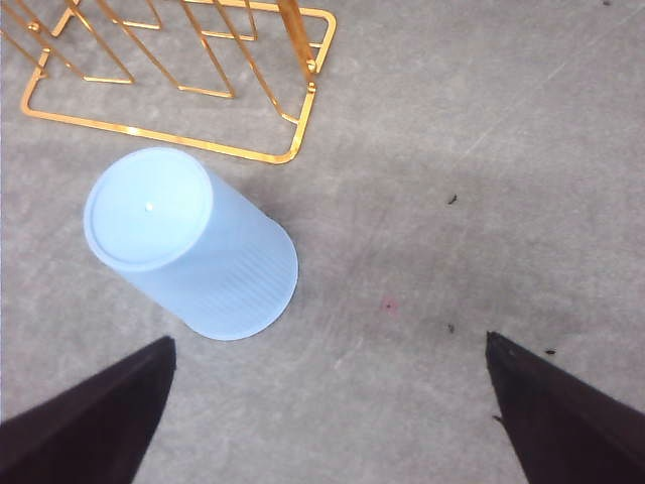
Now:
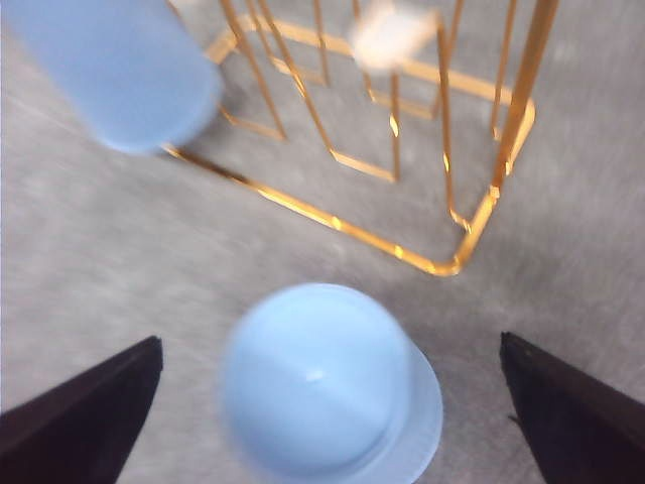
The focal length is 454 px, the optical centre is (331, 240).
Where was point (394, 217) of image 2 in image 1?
[239, 127]
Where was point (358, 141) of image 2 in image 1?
[199, 73]
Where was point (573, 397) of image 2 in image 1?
on the gripper
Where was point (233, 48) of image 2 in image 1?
[72, 12]
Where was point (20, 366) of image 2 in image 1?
out of view
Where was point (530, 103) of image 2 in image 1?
[331, 13]
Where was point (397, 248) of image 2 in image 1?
[246, 151]
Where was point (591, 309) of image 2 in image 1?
[391, 160]
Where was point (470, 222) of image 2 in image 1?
[297, 117]
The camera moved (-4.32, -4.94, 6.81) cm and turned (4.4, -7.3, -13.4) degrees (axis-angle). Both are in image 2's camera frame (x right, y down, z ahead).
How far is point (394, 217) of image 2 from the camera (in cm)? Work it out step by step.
In image 1: (239, 127)
Lens distortion: small
Without the rotation = (239, 127) rotated by (-4.4, 7.3, 13.4) degrees = (322, 153)
Disparity in x = 322 - 394 = -72 px
Pixels from centre = 322 - 331 = -9 px
Depth = (focal length * move right - pixels from centre * move ahead) / disparity = (454 * (-4.32) - (-9) * 6.81) / (-72) = (-1961.28 - (-61.29)) / (-72) = -1899.99 / (-72) = 26.4 cm
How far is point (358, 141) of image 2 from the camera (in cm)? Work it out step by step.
In image 1: (199, 73)
Lens distortion: small
Without the rotation = (199, 73) rotated by (-4.4, 7.3, 13.4) degrees = (298, 97)
Disparity in x = 298 - 358 = -60 px
Pixels from centre = 298 - 331 = -33 px
Depth = (focal length * move right - pixels from centre * move ahead) / disparity = (454 * (-4.32) - (-33) * 6.81) / (-60) = (-1961.28 - (-224.73)) / (-60) = -1736.55 / (-60) = 28.9 cm
